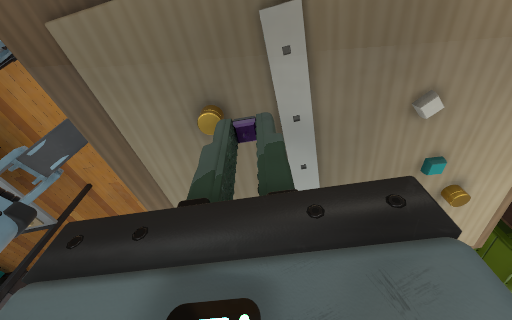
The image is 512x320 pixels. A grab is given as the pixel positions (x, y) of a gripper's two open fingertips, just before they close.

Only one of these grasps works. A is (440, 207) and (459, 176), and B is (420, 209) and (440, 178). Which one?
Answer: A

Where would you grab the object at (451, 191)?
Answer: [[434, 202], [471, 182]]

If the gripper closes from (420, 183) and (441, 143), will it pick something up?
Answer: Yes

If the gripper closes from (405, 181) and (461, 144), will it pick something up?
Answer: Yes

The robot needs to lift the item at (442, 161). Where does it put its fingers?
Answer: [[413, 166], [451, 161]]

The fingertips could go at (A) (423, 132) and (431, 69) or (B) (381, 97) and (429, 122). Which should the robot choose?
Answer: A

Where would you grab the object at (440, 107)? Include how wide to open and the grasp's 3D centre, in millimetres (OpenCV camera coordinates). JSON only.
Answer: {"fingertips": [[404, 118], [448, 89]], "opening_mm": 39, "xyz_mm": [156, -51, 203]}

